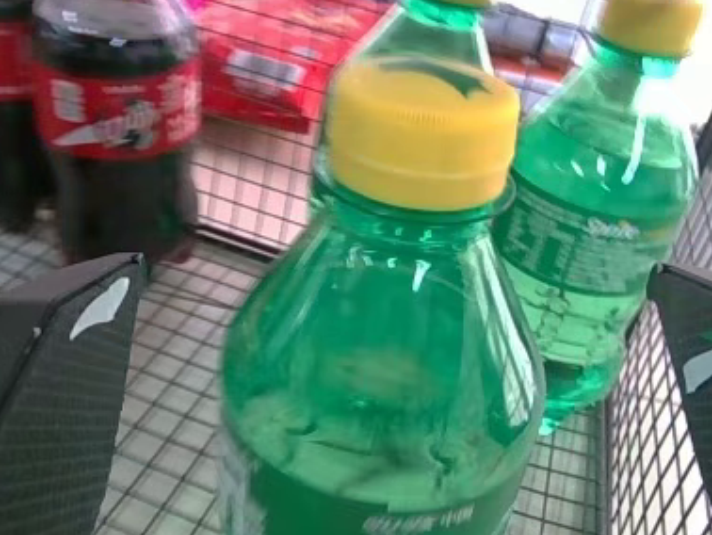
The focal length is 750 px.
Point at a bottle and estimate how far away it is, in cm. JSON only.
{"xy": [381, 417], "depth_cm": 11.7}
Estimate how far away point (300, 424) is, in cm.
12.0
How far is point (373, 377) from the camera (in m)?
0.12
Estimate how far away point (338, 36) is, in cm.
52.6
